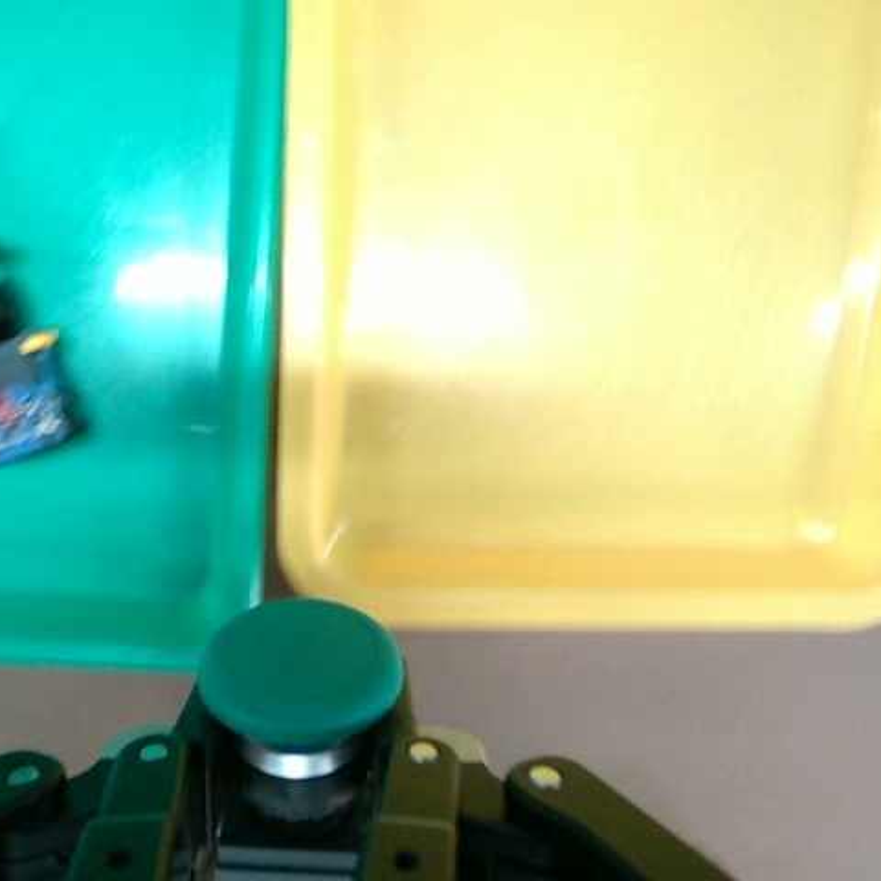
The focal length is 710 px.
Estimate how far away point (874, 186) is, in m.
0.285
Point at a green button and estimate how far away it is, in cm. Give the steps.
Location: (298, 674)
Opposite edges: (199, 673), (402, 673)
Size in pixels = 402 - 199 = 203 px
True size: about 3.7 cm
Depth = focal length * true size / size in pixels = 710 * 3.7 / 203 = 12.9 cm
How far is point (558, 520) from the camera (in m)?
0.298
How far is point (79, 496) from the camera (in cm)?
28.2
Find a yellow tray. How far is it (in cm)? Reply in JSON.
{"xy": [612, 257], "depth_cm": 28.2}
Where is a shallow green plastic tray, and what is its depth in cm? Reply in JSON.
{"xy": [101, 138], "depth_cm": 26.3}
